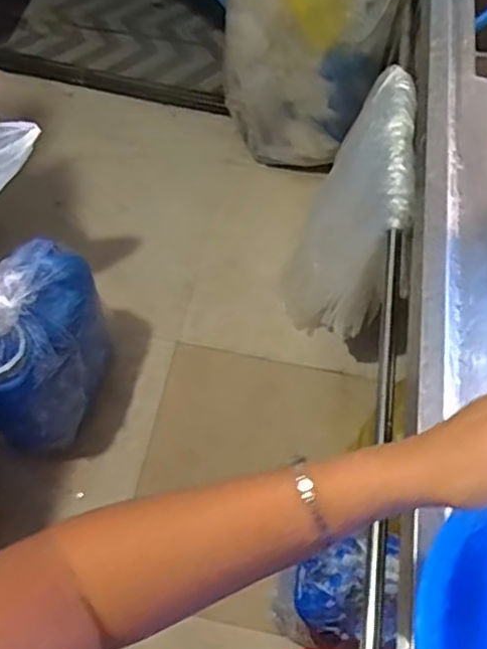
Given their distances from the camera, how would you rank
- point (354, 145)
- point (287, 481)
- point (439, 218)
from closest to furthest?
point (287, 481), point (439, 218), point (354, 145)

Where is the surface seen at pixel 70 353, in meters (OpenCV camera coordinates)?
(-0.334, 0.057, 1.244)

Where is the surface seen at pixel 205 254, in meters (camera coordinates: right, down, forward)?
(-0.106, -0.195, 1.802)

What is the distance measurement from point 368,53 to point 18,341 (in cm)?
97.3

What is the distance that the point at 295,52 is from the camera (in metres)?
1.532

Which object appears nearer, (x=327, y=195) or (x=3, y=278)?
(x=3, y=278)

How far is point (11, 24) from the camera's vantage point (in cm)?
228.9

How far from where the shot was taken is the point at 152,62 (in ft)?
7.569

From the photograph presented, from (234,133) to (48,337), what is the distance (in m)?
1.043

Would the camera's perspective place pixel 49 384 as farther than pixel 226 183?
No

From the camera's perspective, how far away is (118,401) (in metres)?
1.498

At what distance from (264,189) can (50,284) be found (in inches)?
32.15

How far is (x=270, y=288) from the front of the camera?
1600 mm

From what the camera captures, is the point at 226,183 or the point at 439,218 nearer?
the point at 439,218

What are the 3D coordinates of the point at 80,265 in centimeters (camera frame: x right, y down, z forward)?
(-32.1, -11.7, 127.3)

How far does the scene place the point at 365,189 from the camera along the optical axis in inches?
48.24

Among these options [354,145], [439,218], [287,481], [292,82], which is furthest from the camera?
[292,82]

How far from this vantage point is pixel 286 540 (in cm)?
37.3

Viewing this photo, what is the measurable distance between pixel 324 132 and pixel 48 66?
1.013m

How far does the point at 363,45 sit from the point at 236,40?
0.344m

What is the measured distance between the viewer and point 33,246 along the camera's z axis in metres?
1.210

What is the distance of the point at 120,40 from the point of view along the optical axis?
91.00 inches

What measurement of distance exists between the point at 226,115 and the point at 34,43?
74.7 centimetres
